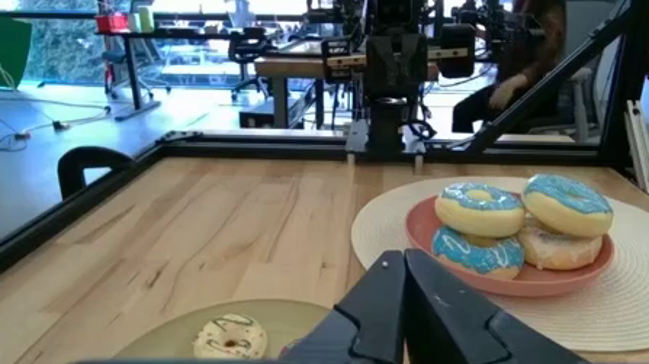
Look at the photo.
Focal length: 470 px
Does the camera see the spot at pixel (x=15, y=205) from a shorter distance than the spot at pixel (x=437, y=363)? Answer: Nope.
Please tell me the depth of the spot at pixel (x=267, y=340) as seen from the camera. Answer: 345 millimetres.
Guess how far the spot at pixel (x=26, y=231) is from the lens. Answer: 508 millimetres.
